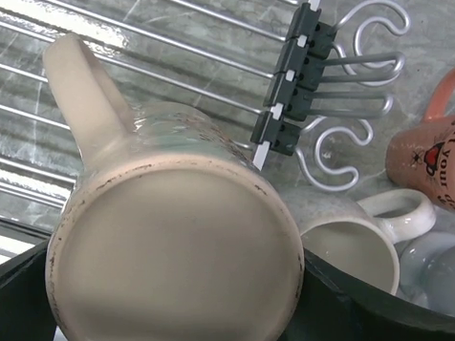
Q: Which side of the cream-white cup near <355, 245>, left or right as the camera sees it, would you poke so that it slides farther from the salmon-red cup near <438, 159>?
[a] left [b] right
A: [b] right
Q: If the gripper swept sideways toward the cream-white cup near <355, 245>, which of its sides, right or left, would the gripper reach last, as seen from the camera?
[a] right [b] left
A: [a] right
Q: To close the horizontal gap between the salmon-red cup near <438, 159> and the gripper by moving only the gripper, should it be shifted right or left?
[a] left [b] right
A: [b] right
